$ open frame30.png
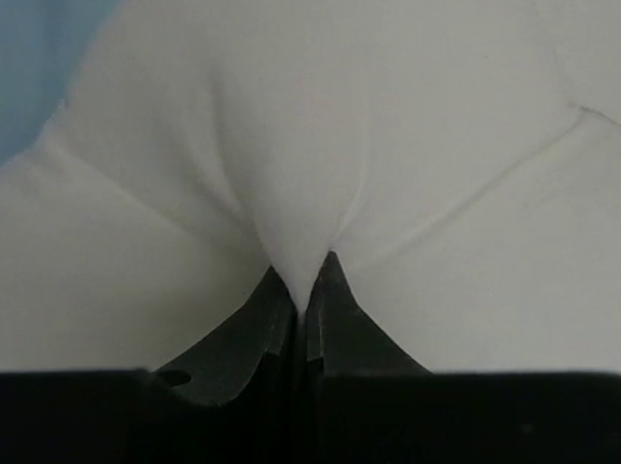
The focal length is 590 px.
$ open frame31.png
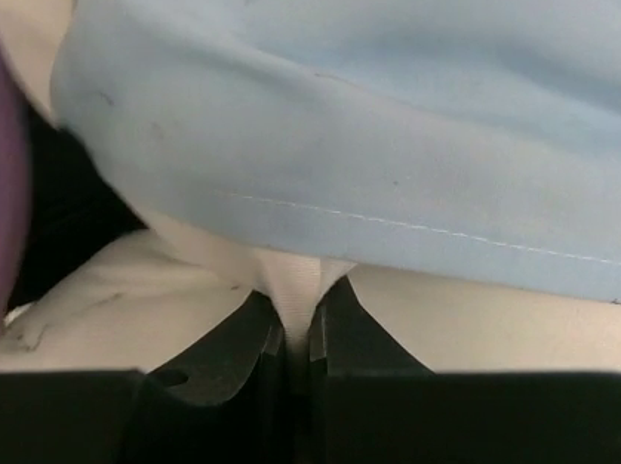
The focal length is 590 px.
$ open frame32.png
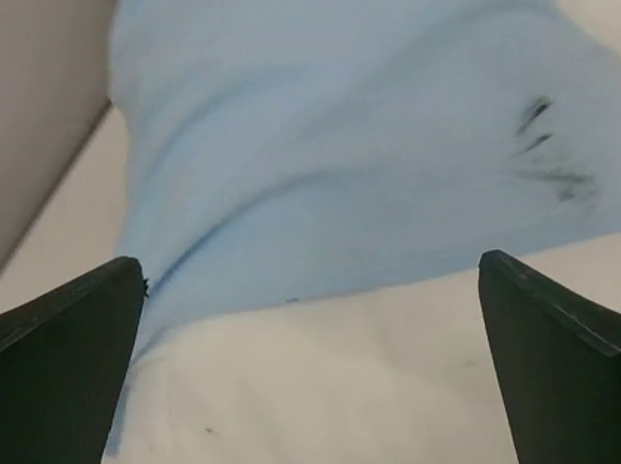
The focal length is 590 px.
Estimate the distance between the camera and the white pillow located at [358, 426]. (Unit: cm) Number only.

24.9

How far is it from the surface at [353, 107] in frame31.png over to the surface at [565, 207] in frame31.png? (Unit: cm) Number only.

7.3

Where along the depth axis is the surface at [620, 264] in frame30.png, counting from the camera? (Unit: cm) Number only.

25.3

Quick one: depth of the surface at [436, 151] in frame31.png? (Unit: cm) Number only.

17.8

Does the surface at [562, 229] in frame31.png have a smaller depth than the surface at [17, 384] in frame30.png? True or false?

false

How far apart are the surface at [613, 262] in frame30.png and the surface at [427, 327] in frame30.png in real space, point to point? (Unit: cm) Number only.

9.4

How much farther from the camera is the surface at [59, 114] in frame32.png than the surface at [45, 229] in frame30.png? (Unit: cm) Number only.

52.1

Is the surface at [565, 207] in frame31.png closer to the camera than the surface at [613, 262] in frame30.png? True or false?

true

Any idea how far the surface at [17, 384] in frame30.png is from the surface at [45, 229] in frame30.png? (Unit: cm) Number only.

19.1

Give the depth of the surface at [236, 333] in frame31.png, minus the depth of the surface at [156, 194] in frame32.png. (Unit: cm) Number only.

-22.1

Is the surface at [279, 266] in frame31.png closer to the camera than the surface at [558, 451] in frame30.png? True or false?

false

